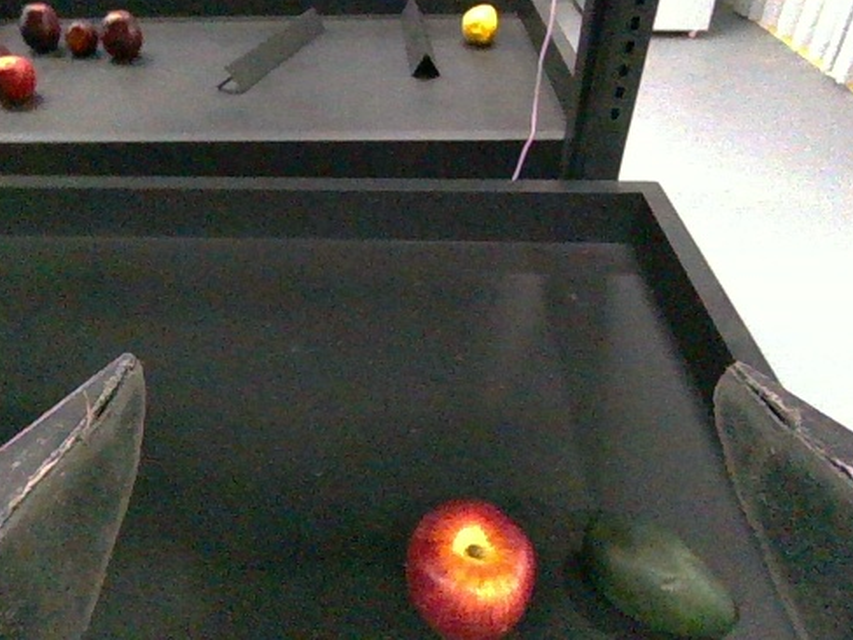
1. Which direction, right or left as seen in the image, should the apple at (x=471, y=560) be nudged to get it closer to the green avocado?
Right
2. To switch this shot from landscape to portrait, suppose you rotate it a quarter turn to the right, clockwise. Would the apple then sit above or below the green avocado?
Above
